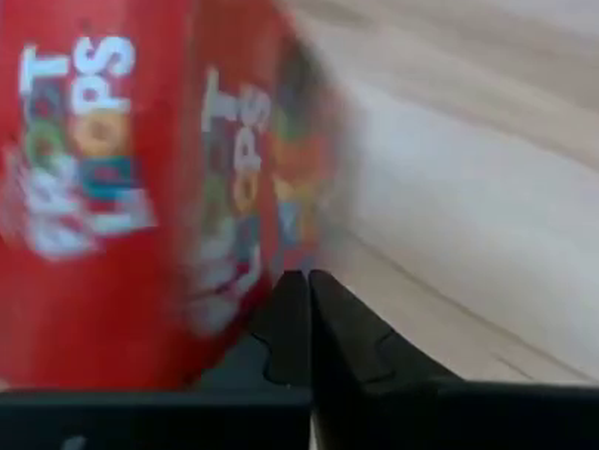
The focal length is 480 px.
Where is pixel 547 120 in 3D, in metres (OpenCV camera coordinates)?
(0.081, -0.035, 0.164)

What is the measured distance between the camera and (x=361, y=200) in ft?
0.57

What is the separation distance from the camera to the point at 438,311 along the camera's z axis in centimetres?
17.2

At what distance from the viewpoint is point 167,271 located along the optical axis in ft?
0.24

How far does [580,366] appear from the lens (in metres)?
0.17

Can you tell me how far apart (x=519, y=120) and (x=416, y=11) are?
0.05 m

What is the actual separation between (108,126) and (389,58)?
0.420ft

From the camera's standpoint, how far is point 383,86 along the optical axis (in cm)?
17.3

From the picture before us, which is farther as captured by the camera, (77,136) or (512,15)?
(512,15)

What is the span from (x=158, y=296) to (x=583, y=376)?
0.495 ft

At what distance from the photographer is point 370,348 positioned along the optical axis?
0.07 meters

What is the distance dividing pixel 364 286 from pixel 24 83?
5.21 inches

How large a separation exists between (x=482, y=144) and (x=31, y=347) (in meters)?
0.15

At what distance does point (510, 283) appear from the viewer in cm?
16.8

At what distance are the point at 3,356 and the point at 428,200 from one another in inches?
5.42

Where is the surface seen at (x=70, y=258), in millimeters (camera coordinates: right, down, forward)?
(-35, 5, 70)

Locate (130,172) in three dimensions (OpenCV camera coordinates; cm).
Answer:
(-2.5, -0.8, 7.0)

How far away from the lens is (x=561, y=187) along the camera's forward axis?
16.4 cm

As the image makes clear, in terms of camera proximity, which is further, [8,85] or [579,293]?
[579,293]

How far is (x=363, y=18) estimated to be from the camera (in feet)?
0.57

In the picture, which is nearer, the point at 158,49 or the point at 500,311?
the point at 158,49
